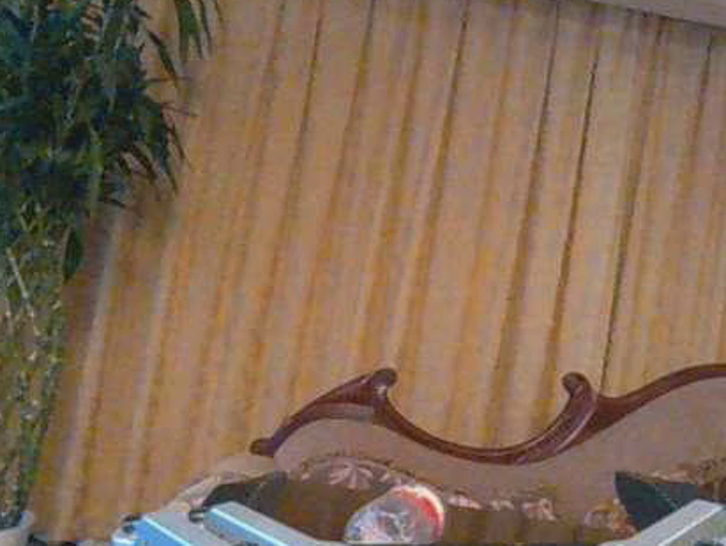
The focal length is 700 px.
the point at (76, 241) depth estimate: 2.116m
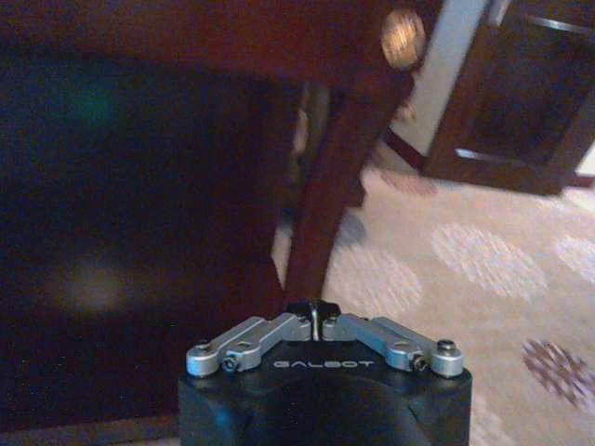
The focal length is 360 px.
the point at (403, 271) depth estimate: 1.240m
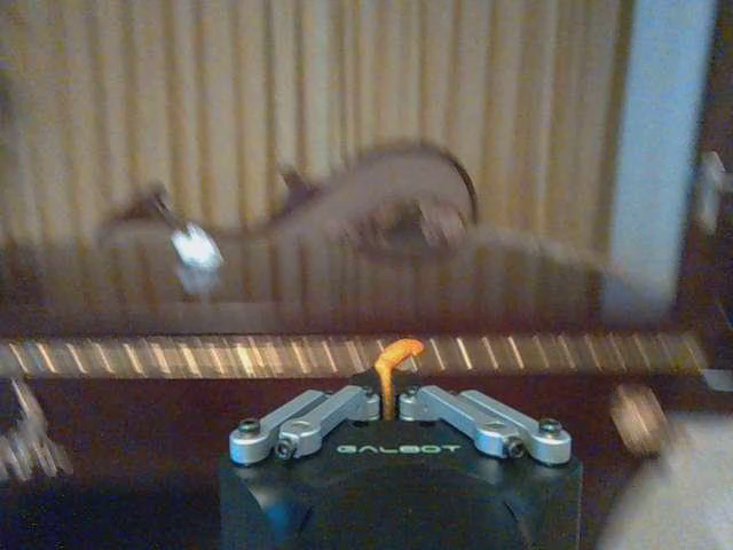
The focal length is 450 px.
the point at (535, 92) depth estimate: 2.353m
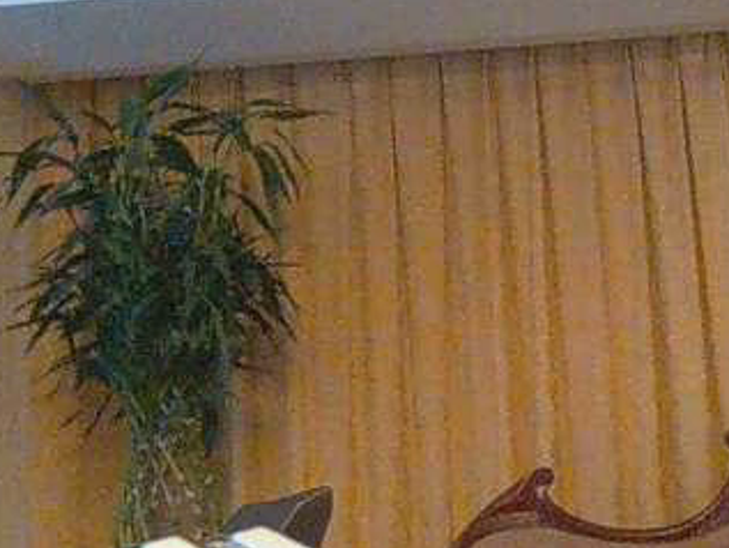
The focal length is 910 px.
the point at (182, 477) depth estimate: 2.515m
